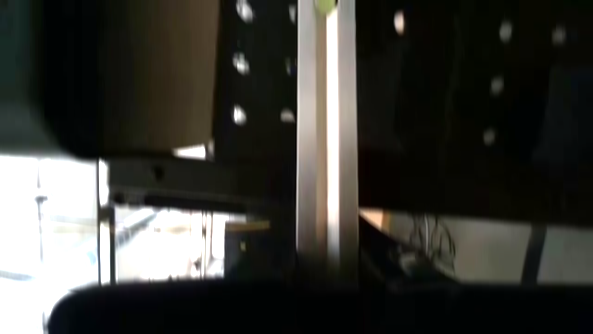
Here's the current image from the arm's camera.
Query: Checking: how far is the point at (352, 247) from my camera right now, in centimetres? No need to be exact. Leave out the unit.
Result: 7
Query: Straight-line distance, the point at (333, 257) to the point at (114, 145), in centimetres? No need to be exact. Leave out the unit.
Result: 12
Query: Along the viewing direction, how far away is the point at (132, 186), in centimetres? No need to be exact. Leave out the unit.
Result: 19
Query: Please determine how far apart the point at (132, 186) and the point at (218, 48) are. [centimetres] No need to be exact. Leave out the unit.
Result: 10
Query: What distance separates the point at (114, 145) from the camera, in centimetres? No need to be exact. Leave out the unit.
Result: 14
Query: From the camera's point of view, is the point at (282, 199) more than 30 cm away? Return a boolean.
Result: False
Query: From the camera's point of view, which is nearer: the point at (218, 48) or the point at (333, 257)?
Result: point at (333, 257)
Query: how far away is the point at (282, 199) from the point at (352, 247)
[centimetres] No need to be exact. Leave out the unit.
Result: 13
